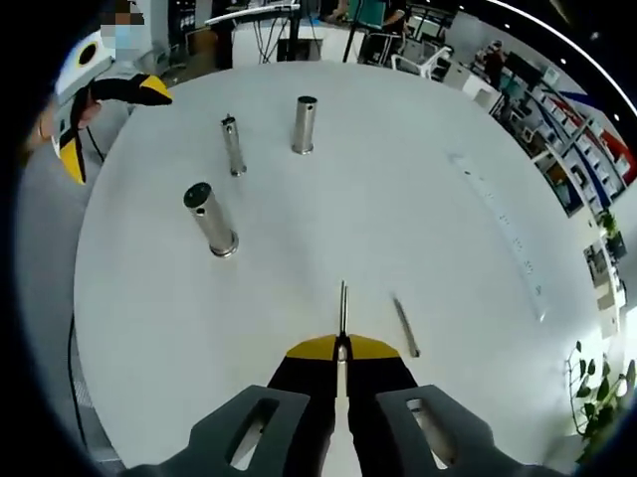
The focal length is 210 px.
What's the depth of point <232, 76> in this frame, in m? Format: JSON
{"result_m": 0.320}
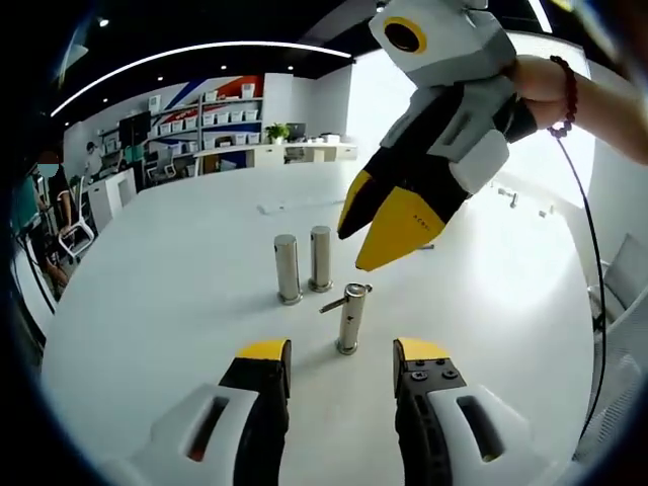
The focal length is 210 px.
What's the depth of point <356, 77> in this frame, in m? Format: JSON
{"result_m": 3.500}
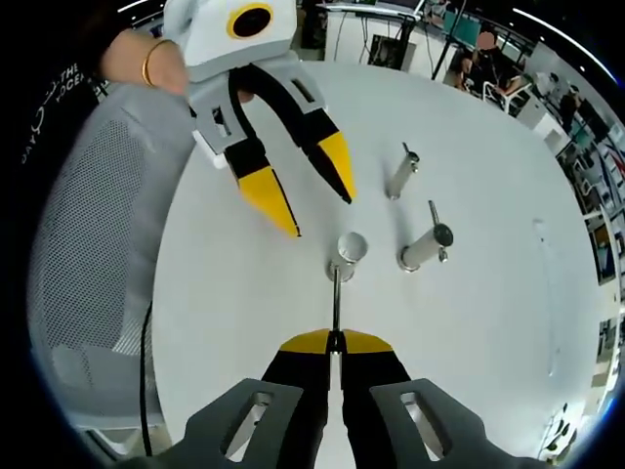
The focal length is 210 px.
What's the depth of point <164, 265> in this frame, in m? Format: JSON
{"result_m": 0.174}
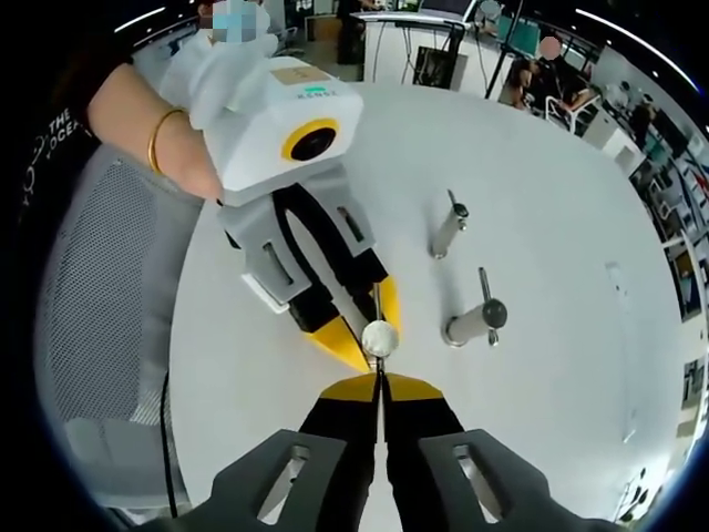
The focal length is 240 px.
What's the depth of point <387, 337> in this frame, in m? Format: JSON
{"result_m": 0.120}
